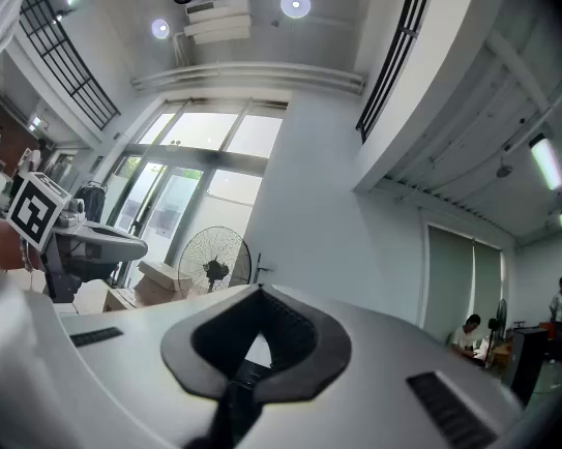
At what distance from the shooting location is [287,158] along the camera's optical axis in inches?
81.69

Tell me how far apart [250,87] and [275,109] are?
0.795 m

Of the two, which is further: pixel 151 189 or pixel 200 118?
pixel 200 118

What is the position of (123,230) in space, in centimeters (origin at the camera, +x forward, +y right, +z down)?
(196.2, -272.9, 16.8)

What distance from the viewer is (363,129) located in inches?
84.20

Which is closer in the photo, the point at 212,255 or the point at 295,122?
the point at 212,255

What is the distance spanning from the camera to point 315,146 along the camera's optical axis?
2167 mm

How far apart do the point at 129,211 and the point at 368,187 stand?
3852mm

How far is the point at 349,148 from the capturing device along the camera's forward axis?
2.184m

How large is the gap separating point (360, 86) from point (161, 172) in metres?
4.328

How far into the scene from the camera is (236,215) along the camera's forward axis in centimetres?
217.0

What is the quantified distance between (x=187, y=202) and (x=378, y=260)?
2.754 meters

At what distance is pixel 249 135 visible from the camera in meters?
2.655

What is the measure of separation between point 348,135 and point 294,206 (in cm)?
163.7

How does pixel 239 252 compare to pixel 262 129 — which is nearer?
pixel 239 252

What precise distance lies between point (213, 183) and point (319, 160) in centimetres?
167.5

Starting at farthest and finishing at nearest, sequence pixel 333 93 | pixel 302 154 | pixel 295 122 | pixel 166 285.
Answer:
1. pixel 333 93
2. pixel 295 122
3. pixel 302 154
4. pixel 166 285

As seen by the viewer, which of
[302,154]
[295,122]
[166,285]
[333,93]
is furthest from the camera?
[333,93]

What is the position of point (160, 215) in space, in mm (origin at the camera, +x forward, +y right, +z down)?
(2093, -1925, -109)

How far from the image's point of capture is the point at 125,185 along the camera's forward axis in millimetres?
2124

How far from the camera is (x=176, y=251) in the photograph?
6.420 feet

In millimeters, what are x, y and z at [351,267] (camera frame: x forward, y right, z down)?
(1678, 784, 482)

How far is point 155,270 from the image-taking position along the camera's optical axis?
4.404 ft
